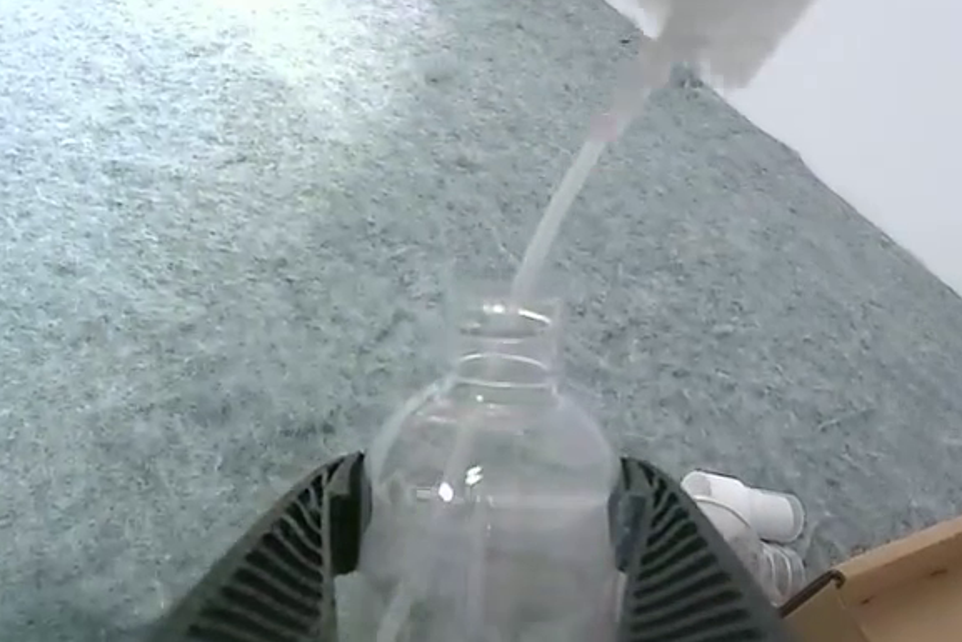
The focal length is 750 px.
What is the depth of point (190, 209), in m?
0.316
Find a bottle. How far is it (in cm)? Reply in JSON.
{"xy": [507, 552], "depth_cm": 12.0}
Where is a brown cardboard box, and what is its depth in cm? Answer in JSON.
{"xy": [889, 619], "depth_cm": 27.3}
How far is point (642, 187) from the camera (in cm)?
43.2
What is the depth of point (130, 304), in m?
0.275
